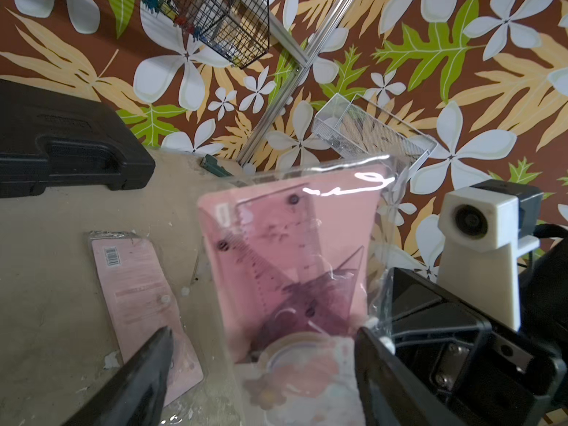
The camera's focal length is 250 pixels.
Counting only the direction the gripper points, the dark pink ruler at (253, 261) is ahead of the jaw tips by 1.5 centimetres.
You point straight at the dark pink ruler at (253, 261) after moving 0.5 centimetres left and 2.4 centimetres up.
